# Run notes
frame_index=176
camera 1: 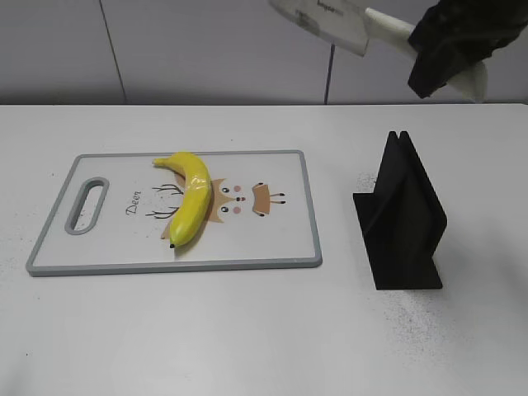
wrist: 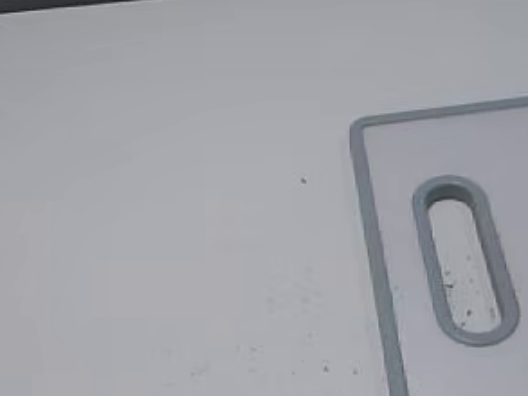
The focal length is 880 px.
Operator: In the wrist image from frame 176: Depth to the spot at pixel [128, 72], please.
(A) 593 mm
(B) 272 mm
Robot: (A)
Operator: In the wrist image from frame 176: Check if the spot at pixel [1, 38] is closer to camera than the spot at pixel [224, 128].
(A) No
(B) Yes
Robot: (A)
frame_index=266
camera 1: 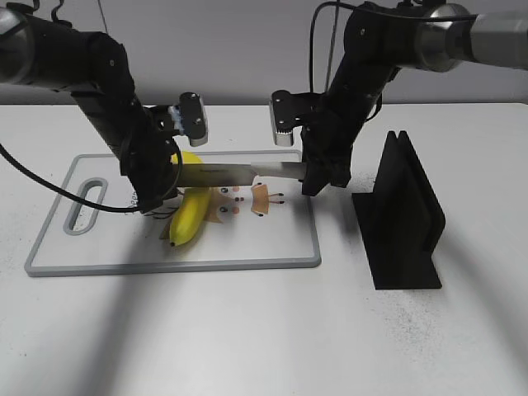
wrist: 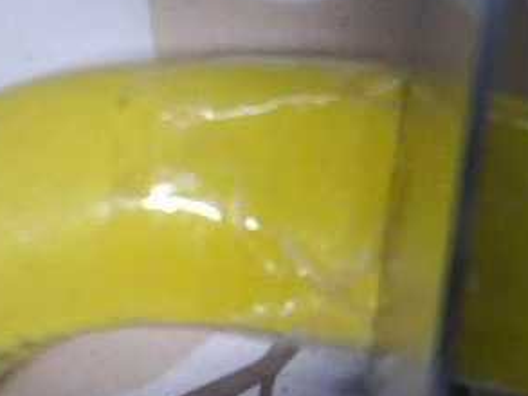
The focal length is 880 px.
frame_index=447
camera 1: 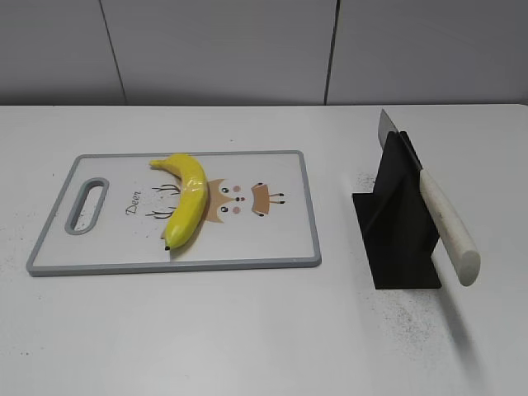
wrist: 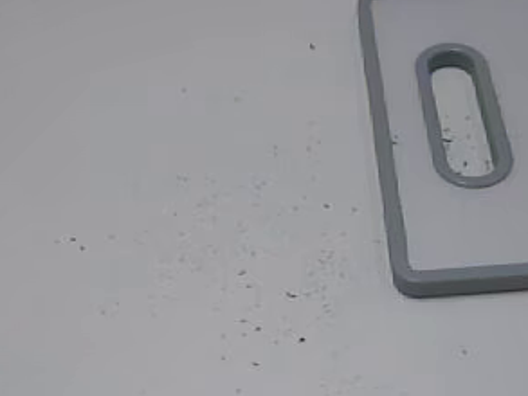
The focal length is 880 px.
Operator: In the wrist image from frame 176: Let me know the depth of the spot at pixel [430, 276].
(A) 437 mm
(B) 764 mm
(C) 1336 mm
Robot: (A)
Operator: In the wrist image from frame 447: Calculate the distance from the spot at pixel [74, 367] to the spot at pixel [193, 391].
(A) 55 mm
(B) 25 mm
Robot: (A)
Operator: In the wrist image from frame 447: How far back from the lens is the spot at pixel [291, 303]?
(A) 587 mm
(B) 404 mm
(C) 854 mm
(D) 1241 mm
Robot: (B)
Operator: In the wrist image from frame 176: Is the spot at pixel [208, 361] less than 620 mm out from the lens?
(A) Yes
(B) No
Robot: (A)
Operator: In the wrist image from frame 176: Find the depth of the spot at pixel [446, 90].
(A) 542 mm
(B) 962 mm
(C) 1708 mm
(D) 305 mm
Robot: (A)
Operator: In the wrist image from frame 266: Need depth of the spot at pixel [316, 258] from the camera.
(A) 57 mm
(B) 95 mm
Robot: (B)
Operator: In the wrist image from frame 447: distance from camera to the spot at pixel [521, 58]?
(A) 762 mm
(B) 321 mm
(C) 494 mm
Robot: (C)
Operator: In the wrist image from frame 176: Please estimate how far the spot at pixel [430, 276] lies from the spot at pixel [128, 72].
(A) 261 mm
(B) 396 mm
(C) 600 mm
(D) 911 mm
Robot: (A)
